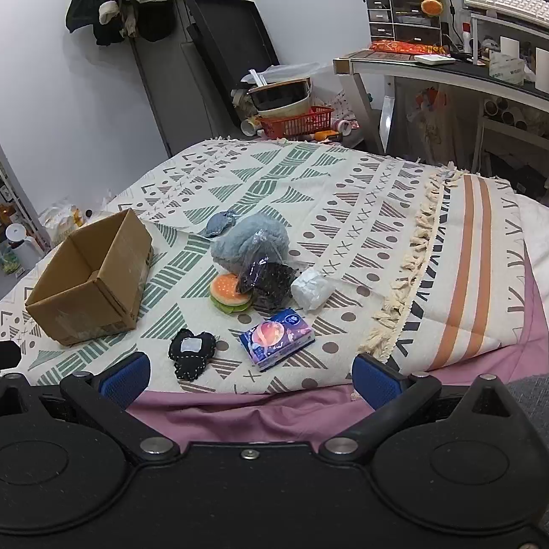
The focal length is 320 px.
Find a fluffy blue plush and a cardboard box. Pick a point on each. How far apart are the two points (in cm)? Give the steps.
Fluffy blue plush: pixel (258, 235), depth ~ 37.8 cm
Cardboard box: pixel (87, 294), depth ~ 36.0 cm
Difference across the image ~ 22.6 cm
Depth difference = 37.8 - 36.0 = 1.8 cm
Distance = sqrt(difference across the image**2 + depth difference**2) = sqrt(22.6**2 + 1.8**2) = 22.7 cm
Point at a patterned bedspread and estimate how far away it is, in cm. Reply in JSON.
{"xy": [375, 221], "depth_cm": 47.7}
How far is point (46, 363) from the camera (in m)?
0.39
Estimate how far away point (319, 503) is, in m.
0.04
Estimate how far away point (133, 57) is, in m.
1.40
